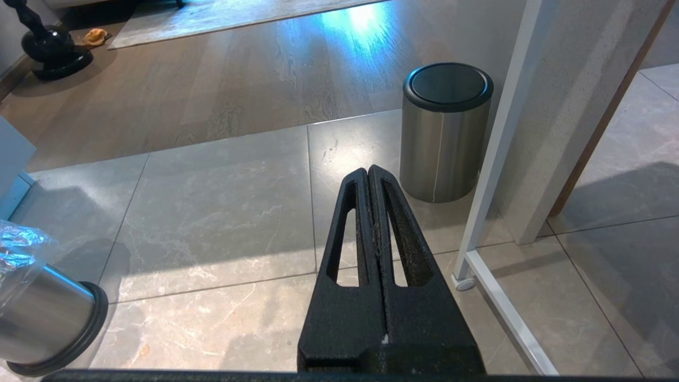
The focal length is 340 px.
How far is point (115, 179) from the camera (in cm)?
115.5
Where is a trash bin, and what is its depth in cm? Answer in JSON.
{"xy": [446, 86], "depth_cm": 79.0}
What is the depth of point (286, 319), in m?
0.77
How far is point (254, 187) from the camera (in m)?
1.05
